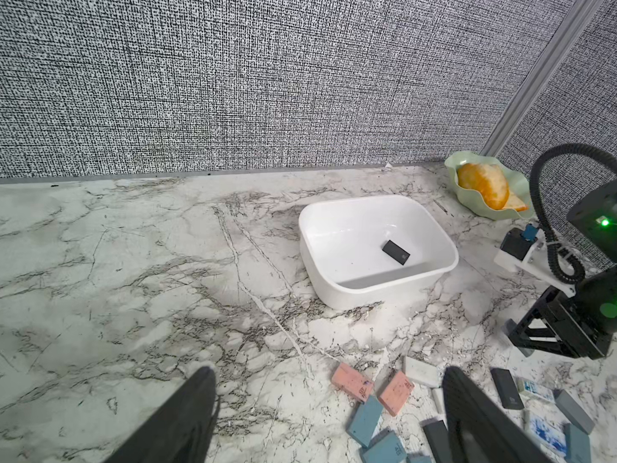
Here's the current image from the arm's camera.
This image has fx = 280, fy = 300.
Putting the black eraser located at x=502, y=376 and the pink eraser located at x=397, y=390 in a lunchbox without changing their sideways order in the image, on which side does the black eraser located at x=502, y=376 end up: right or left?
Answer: right
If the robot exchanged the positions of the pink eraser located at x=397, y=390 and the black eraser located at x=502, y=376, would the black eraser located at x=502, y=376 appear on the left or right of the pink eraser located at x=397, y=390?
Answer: left
